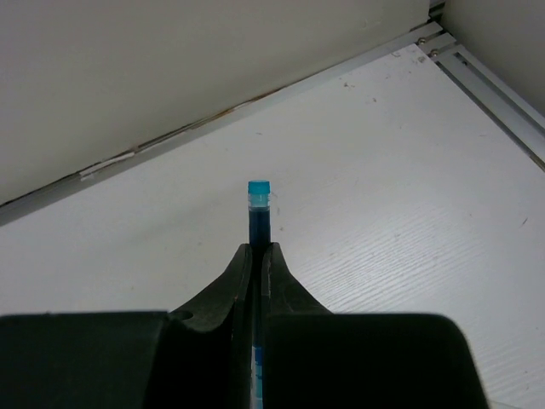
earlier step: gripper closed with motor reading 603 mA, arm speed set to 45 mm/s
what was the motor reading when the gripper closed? it was 603 mA.
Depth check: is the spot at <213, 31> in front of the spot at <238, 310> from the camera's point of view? no
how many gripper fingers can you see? two fingers
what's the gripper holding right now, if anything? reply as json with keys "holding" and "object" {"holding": true, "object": "slim blue pen-like stick"}
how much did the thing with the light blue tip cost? can't tell its price from a photo.
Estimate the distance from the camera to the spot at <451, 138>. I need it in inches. Roughly 14.5 inches.
